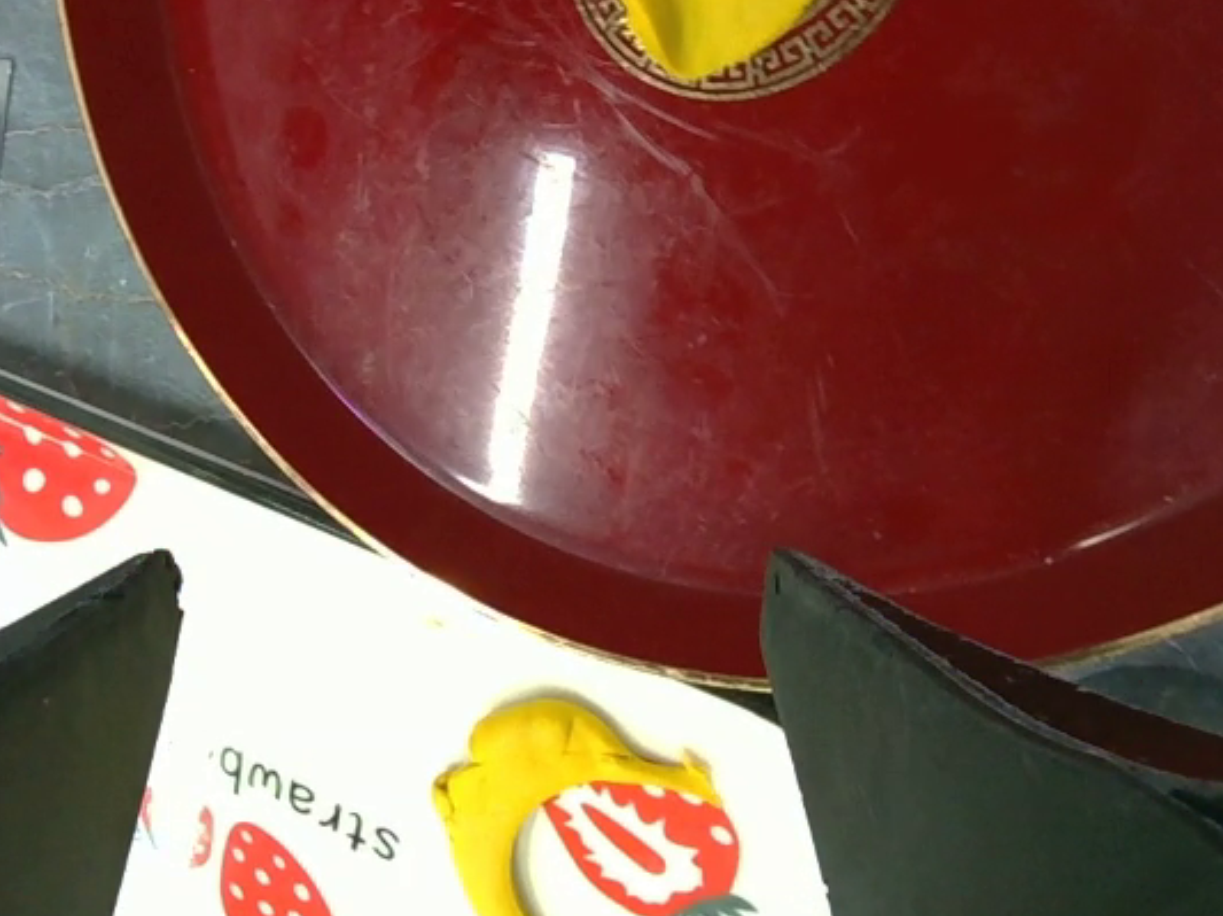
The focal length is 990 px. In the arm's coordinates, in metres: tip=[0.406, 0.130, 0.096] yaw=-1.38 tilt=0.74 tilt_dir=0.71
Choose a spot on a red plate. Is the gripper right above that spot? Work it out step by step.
Red plate: pixel (957, 304)
Going straight down, the gripper lands at: (629, 443)
Gap right in the image ≈ 0.064 m
Gap up in the image ≈ 0.035 m
Image right, in the arm's axes = (cos(yaw), sin(yaw)) = (cos(-1.38), sin(-1.38)) = (0.190, -0.982)
Image up, in the arm's axes = (-sin(yaw), cos(yaw)) = (0.982, 0.190)
Move = gap right × image right + gap up × image up = 0.064 × (0.190, -0.982) + 0.035 × (0.982, 0.190) = (0.047, -0.056) m
Goal = tip + move = (0.406, 0.130) + (0.047, -0.056) = (0.453, 0.074) m
Length of the move = √(0.047² + (-0.056)²) = 0.073 m
Lined up (within 0.02 m)? 0.073 ≥ 0.02, so no
